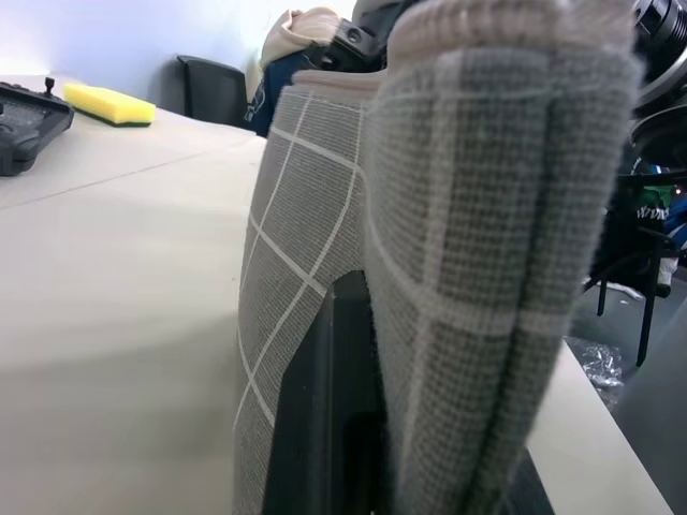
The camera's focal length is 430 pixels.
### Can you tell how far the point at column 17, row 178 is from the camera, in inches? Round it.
around 14 in

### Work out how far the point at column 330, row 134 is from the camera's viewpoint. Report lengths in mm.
around 119 mm

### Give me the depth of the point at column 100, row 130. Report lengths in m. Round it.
around 0.54 m

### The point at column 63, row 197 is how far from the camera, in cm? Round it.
around 34 cm

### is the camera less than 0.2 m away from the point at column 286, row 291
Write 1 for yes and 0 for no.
1

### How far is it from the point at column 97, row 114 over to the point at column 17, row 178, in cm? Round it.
around 28 cm

